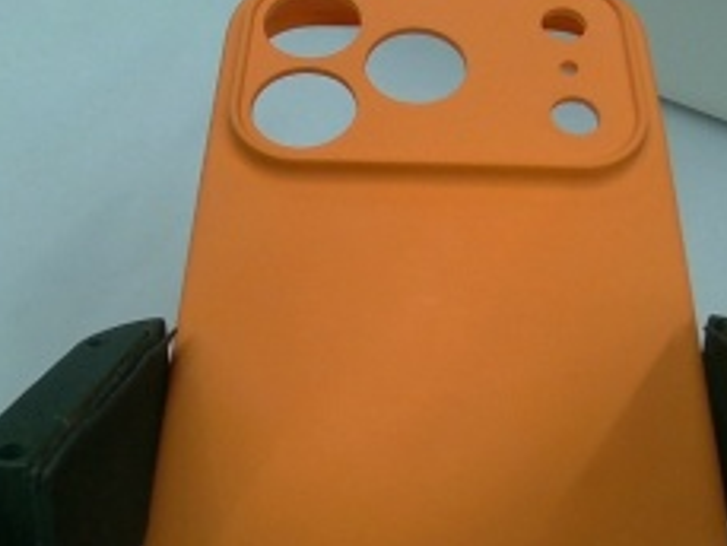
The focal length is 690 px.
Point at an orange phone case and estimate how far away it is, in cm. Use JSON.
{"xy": [439, 522], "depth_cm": 7.9}
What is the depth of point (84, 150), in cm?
23.7
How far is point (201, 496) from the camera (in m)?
0.080
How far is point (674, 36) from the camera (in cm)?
22.1
